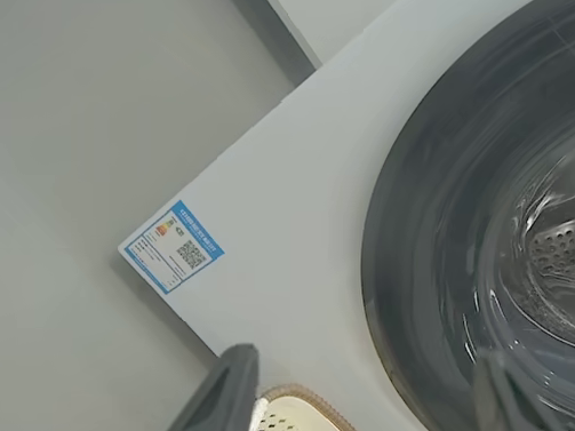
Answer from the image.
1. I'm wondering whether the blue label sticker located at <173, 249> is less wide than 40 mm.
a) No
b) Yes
a
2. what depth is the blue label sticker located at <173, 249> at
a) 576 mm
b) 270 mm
a
